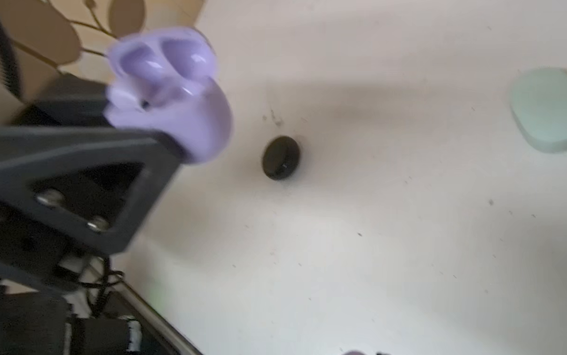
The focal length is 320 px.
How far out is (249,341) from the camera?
1.073 feet

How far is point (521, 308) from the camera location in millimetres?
179

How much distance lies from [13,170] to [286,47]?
1.210 feet

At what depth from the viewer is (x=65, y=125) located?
187 mm

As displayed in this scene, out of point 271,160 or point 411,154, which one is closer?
point 411,154

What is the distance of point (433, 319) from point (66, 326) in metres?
0.365

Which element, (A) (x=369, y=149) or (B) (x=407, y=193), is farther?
(A) (x=369, y=149)

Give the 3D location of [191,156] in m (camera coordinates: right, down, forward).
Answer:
(-0.037, -0.008, 0.148)

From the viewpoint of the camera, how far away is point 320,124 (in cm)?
36.5

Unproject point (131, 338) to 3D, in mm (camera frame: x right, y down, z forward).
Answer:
(-174, 181, 419)

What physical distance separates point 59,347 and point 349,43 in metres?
0.419

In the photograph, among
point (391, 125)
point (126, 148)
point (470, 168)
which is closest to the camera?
point (126, 148)

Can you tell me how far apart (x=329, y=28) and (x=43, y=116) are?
326 mm

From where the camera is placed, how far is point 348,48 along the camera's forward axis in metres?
0.378

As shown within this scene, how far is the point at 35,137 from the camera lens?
15.8 cm

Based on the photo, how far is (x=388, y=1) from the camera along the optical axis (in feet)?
1.183

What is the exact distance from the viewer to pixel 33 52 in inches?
24.11
